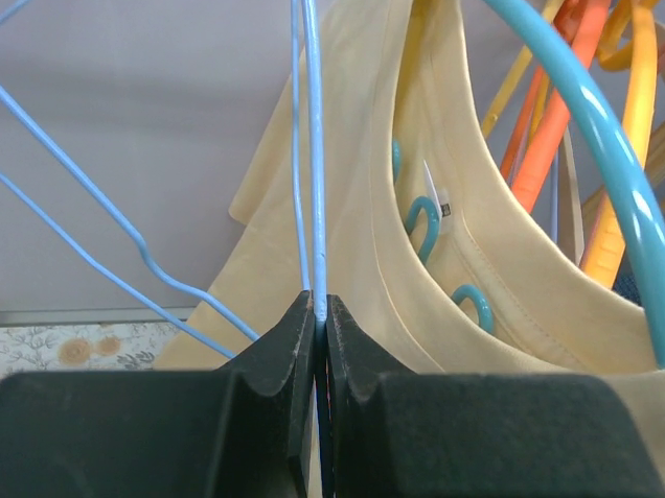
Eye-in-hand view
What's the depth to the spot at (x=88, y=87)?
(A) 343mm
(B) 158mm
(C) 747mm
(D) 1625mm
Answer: A
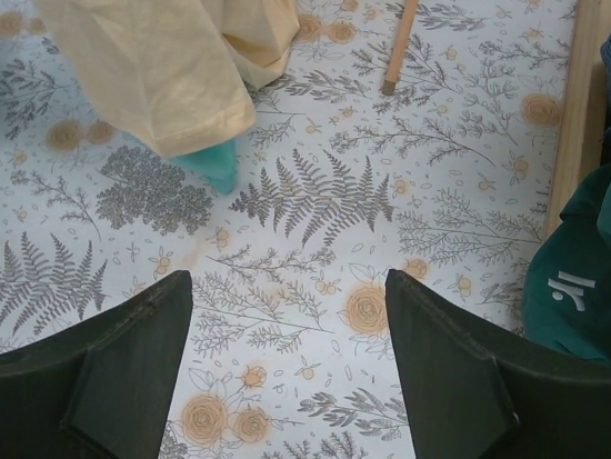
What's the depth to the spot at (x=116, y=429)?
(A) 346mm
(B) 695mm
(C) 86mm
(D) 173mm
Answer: C
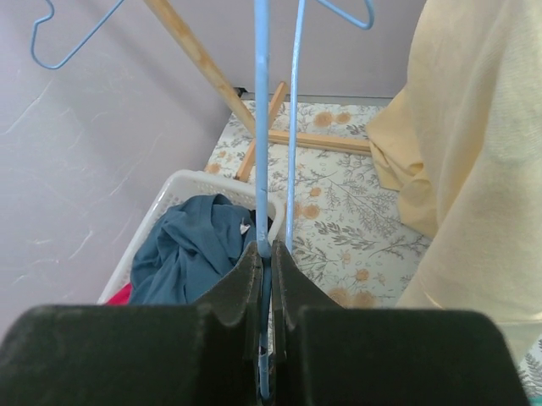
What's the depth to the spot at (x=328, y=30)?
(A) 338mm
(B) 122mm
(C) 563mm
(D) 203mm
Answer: C
